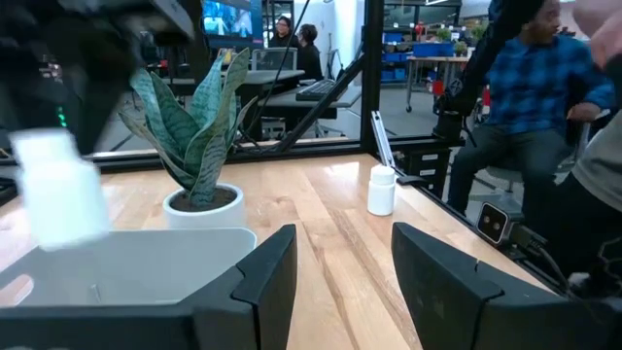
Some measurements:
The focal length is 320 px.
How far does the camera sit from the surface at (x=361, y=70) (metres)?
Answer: 0.730 metres, roughly.
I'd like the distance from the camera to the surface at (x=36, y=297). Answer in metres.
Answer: Its depth is about 0.266 metres.
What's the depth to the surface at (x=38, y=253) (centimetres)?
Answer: About 27.2 centimetres.
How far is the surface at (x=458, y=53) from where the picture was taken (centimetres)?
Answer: Its depth is about 395.0 centimetres.
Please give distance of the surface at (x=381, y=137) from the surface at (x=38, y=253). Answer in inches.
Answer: It's about 24.9 inches.
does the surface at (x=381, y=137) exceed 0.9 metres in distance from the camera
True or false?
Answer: False
